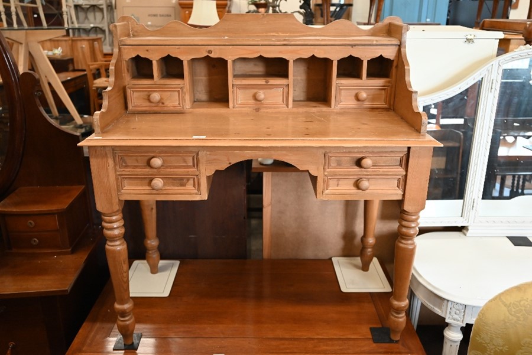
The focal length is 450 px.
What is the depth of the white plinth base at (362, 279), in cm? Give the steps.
Endpoints: (331, 257), (391, 291)
True size ~ 30.0 cm
Size in the image = sqrt((391 - 331)**2 + (291 - 257)**2) = 69 px
Depth = focal length * true size / size in the image = 450 * 30.0 / 69 = 195.7 cm
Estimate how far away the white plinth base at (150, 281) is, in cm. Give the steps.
Endpoints: (128, 277), (175, 277)
True size ~ 20.4 cm
Size in the image = 175 - 128 = 47 px
Depth = focal length * true size / size in the image = 450 * 20.4 / 47 = 195.3 cm
